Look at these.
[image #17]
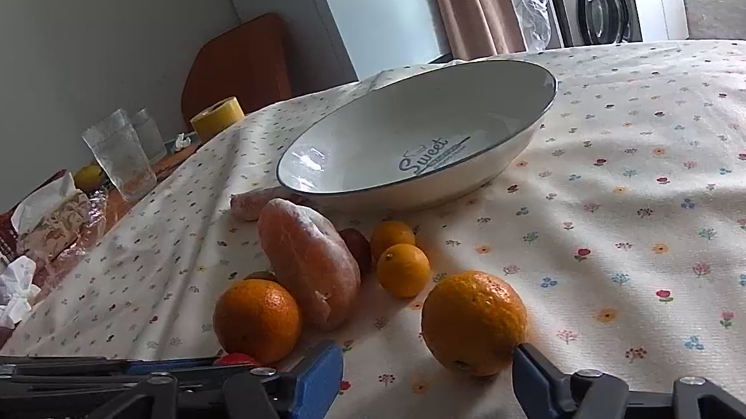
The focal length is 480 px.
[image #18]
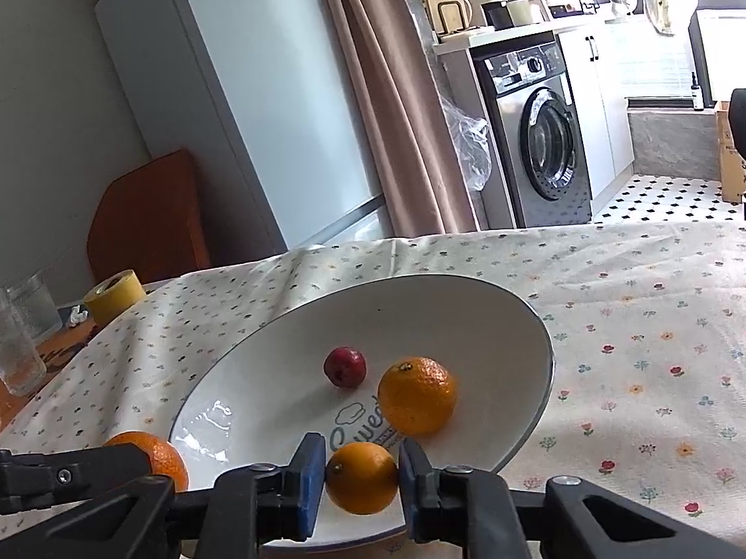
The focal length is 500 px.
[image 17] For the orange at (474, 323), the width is 3.8 cm.
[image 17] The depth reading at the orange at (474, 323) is 16.0 cm.
